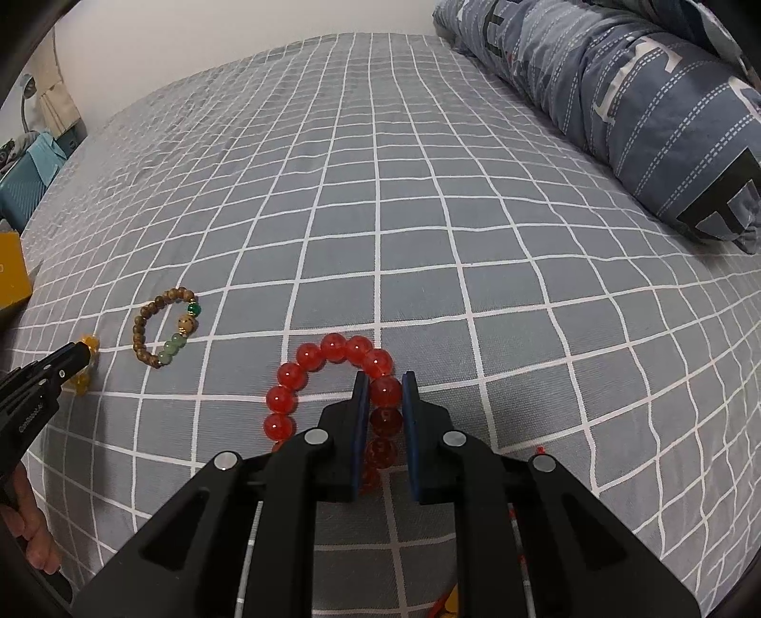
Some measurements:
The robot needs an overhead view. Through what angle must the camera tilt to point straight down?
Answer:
34°.
